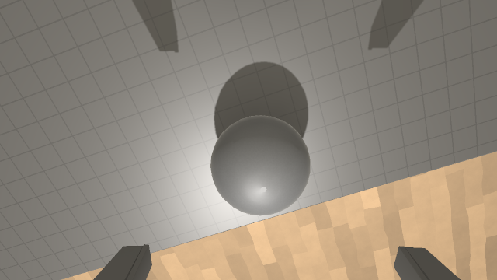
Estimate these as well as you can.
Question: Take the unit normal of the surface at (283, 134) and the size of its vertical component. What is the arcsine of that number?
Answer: 27°

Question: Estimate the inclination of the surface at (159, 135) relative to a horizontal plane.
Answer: 0°

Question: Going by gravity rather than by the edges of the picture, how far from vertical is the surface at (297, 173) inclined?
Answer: 50°

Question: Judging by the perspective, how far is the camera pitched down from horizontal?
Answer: 70°

